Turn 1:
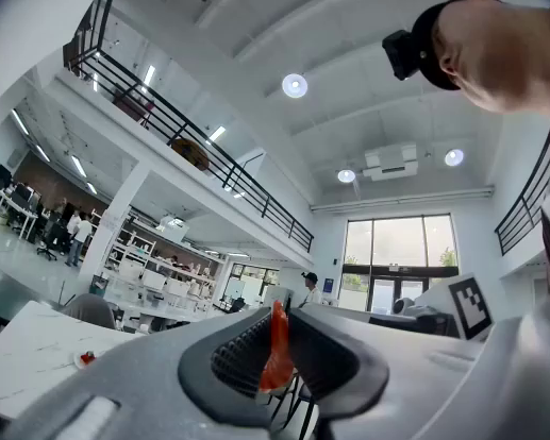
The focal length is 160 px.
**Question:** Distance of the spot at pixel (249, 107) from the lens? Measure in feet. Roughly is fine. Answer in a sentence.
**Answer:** The spot at pixel (249, 107) is at a depth of 12 feet.

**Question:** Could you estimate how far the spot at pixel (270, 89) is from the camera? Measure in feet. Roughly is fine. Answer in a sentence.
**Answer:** The z-distance from the camera to the spot at pixel (270, 89) is 13 feet.

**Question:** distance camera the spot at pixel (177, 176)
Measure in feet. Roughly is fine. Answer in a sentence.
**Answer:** The depth of the spot at pixel (177, 176) is 8 feet.

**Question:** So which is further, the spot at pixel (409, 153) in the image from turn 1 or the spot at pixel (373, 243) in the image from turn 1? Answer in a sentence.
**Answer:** Between the spot at pixel (373, 243) in the image from turn 1 and the spot at pixel (409, 153) in the image from turn 1, the one that lies farther from the camera is the spot at pixel (373, 243) in the image from turn 1.

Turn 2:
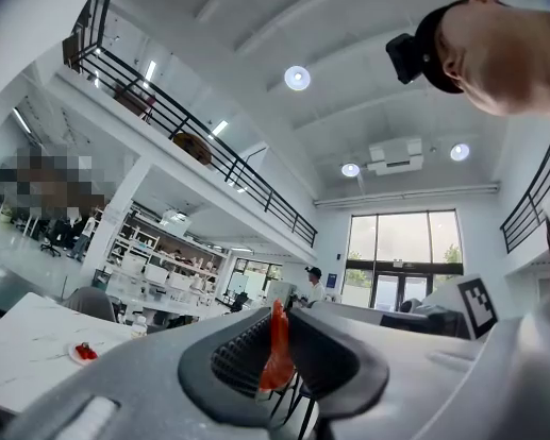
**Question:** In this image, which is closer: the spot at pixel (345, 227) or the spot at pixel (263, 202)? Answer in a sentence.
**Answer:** In the comparison between the spot at pixel (345, 227) and the spot at pixel (263, 202), the closer to the camera is the spot at pixel (263, 202).

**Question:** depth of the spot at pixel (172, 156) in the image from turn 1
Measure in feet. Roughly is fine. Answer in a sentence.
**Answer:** As far as I can tell, the spot at pixel (172, 156) in the image from turn 1 is 7 feet from the camera.

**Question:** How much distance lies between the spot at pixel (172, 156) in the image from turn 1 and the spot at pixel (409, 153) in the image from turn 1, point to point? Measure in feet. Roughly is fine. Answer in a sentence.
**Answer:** The Euclidean distance from the spot at pixel (172, 156) in the image from turn 1 to the spot at pixel (409, 153) in the image from turn 1 measures 17 feet.

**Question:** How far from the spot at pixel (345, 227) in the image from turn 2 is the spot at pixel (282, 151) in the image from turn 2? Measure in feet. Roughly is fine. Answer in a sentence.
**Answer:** A string stretched from the spot at pixel (282, 151) in the image from turn 2 to the spot at pixel (345, 227) in the image from turn 2 would measure 11 feet.

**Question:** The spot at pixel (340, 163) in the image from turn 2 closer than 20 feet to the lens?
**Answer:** Yep.

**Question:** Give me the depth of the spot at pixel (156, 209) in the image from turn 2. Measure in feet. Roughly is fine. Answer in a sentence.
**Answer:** The spot at pixel (156, 209) in the image from turn 2 appears at a camera distance of 16 feet.

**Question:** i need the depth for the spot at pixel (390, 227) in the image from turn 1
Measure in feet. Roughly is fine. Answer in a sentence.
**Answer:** The spot at pixel (390, 227) in the image from turn 1 has a depth from the camera of 15 feet.

